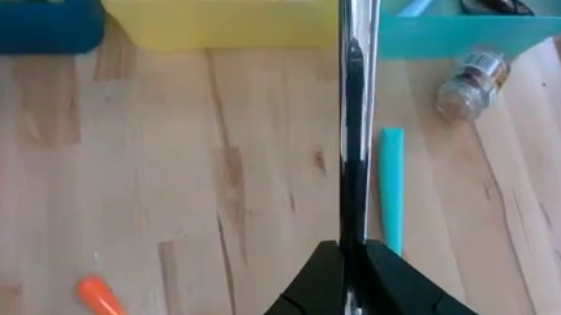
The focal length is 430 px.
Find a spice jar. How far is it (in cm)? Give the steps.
Location: (469, 78)
Opposite edges: (443, 117), (503, 55)
Size in pixels = √((503 - 443)² + (117 - 55)²) = 86 px
True size ≈ 6.7 cm
Distance from the camera = focal length · true size / size in pixels = 430 · 6.7 / 86 = 33.5 cm
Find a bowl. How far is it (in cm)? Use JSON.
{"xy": [352, 227], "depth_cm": 10.0}
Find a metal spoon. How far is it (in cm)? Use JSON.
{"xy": [352, 91], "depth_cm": 9.3}
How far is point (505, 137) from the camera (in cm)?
37.2
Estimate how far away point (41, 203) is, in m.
0.29
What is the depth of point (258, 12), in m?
0.30
